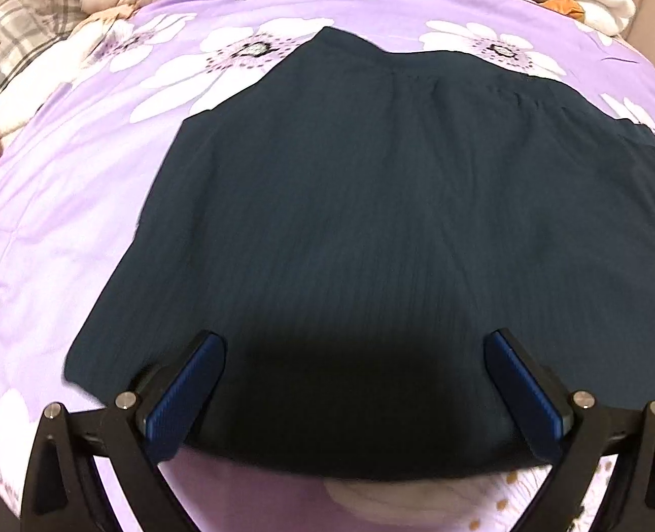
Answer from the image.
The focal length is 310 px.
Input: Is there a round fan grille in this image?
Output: nope
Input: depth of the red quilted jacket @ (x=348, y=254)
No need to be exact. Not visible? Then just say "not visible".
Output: not visible
